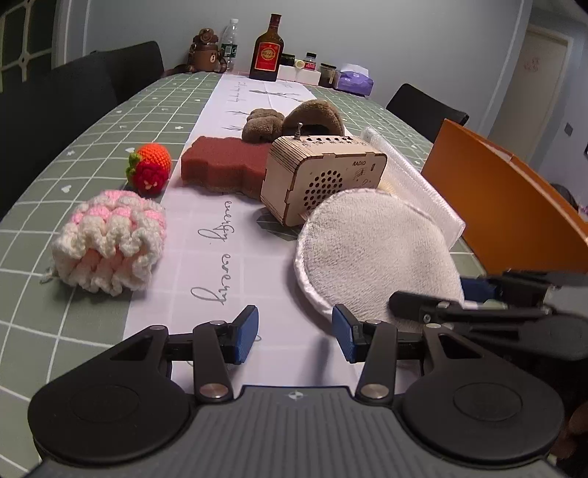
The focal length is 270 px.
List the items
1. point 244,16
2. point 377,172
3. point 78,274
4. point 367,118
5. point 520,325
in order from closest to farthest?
point 520,325
point 78,274
point 377,172
point 367,118
point 244,16

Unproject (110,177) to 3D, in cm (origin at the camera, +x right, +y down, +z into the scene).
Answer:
(-20.6, -7.6, 24.8)

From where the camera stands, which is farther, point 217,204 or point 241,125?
point 241,125

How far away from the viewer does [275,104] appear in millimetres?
569

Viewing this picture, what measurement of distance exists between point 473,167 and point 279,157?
26.0 centimetres

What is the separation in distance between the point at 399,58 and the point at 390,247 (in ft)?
3.924

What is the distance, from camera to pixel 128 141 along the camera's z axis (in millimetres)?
315

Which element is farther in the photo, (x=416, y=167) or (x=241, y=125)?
(x=416, y=167)

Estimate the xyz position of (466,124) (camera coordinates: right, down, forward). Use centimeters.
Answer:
(97.2, -68.3, 122.3)

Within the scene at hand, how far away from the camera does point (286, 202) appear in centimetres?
21.8

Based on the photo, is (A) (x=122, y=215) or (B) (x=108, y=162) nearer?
(A) (x=122, y=215)

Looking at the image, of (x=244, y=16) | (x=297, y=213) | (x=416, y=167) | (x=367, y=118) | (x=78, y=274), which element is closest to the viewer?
(x=78, y=274)

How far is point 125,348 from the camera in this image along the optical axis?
0.245ft

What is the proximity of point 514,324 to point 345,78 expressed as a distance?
3.608 ft

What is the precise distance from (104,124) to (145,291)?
38.1cm

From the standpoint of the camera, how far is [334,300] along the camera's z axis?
17.8cm

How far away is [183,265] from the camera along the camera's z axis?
0.618 feet

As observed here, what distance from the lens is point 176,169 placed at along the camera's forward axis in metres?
0.281

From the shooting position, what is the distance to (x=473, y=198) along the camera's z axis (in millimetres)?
295

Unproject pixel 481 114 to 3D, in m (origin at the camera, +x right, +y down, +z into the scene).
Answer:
(1.078, -0.756, 1.180)

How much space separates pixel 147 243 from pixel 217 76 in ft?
2.838

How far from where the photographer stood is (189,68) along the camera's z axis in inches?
30.04

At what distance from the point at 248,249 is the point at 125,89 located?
581 mm
